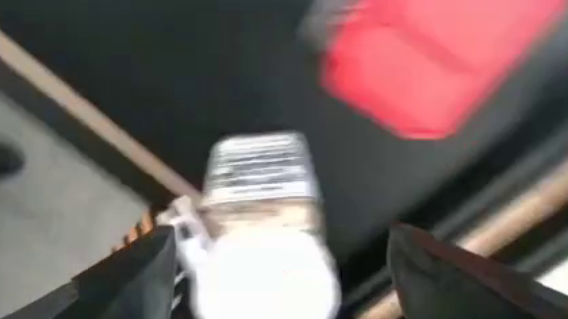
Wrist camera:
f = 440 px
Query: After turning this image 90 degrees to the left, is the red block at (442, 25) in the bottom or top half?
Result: top
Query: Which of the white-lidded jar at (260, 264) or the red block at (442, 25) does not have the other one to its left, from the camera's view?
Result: the white-lidded jar
